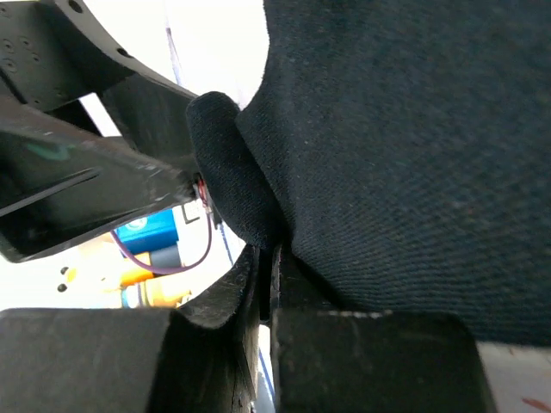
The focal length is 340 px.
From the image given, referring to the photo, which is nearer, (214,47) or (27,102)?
(27,102)

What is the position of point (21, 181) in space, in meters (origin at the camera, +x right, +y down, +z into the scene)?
(-0.106, -0.010, 0.136)

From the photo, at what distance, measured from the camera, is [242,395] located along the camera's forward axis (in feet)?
0.24

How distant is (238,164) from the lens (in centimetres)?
12.7

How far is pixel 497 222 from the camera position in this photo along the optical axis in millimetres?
50

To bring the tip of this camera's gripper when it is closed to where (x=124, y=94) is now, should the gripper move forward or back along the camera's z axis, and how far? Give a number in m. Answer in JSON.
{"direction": "forward", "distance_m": 0.035}

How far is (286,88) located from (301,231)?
0.05 metres

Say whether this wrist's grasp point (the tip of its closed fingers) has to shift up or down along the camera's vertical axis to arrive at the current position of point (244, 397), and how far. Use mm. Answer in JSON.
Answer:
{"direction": "down", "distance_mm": 25}

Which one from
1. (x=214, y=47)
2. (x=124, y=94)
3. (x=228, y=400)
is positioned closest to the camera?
(x=228, y=400)

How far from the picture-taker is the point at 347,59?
7.5 centimetres

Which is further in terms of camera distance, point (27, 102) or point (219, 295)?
point (27, 102)

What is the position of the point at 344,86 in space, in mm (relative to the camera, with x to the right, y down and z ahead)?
(14, -27, 78)

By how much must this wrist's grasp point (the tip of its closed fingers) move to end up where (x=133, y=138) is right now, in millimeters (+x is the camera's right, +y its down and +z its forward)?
(-82, -58, 50)

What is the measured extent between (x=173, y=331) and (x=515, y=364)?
53mm

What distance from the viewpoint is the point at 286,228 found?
13.0 cm

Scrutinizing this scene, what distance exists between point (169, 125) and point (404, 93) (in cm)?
15.5

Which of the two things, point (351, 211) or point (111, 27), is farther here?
point (111, 27)

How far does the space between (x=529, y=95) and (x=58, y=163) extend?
146mm

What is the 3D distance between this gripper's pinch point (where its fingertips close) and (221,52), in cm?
13.4

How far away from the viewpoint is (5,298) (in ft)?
7.40

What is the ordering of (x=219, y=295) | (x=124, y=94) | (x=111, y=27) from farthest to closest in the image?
(x=111, y=27), (x=124, y=94), (x=219, y=295)

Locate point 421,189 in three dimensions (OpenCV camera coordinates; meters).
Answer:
(0.026, -0.003, 0.064)

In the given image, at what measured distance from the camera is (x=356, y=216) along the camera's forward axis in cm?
8.5

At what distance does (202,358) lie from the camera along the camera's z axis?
0.05m

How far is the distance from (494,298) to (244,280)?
0.06 m

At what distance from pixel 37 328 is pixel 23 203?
128 millimetres

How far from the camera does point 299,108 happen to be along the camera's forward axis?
9.6 centimetres
